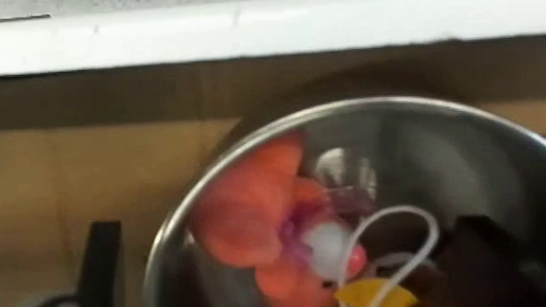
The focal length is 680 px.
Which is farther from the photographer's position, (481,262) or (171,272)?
(171,272)

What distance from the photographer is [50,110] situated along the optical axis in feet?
0.730

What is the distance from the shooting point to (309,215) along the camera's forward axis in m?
0.209

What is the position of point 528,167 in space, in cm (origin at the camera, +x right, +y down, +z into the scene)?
(6.8, 0.4, 19.3)

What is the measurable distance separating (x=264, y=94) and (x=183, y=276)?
64mm

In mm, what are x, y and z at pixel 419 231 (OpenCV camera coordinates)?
(46, 25, 222)

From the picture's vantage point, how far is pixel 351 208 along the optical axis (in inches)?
8.56

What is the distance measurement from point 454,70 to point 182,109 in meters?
0.086

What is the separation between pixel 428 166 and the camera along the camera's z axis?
0.703 feet

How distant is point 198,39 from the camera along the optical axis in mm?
149

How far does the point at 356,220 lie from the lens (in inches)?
8.60

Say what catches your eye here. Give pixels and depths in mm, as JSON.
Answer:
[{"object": "metal pot", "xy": [464, 153], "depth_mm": 207}]

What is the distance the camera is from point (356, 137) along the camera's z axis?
21.4 cm

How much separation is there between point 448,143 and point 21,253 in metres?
0.148

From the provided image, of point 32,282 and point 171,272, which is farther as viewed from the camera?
point 32,282

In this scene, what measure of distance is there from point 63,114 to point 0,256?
5.8 cm

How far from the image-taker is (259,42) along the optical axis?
14.8 cm

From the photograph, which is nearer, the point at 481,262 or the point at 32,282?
the point at 481,262
